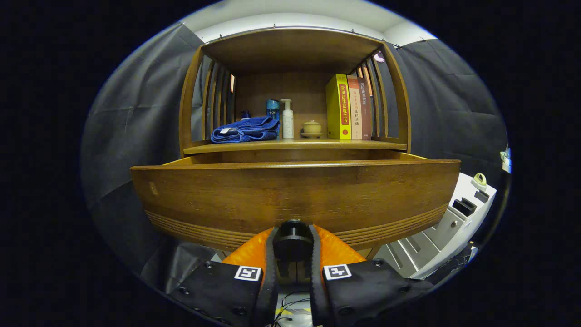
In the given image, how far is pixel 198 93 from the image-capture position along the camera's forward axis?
811 mm

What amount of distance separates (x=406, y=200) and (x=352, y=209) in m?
0.089

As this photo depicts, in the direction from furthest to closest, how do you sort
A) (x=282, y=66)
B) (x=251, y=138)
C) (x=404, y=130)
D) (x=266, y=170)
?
(x=282, y=66), (x=251, y=138), (x=404, y=130), (x=266, y=170)

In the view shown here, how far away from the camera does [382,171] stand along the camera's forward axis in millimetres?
147

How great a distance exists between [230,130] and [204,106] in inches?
5.78

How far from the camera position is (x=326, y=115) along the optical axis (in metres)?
0.625

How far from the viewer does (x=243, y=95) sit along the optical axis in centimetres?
60.3

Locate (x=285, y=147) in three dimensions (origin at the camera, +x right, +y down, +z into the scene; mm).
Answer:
(-18, -51, 297)

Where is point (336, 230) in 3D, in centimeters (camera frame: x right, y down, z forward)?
(5.1, 8.5, 16.1)

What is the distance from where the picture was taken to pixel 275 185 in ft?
0.484

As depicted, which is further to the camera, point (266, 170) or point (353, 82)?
point (353, 82)

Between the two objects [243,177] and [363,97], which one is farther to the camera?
[363,97]

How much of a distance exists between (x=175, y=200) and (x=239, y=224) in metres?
0.101

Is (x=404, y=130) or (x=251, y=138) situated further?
(x=251, y=138)

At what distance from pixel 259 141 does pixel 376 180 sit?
312 mm

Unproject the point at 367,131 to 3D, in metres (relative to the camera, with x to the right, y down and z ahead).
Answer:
(0.260, -0.156, 0.471)

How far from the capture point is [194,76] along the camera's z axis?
0.271 m

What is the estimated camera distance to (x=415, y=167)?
0.478 feet

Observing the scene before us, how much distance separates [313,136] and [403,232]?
502mm

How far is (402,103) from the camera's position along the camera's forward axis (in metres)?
0.266

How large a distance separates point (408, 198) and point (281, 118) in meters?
0.587

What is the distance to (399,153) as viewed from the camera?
0.271 m

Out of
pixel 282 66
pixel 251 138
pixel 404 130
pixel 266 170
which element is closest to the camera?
pixel 266 170
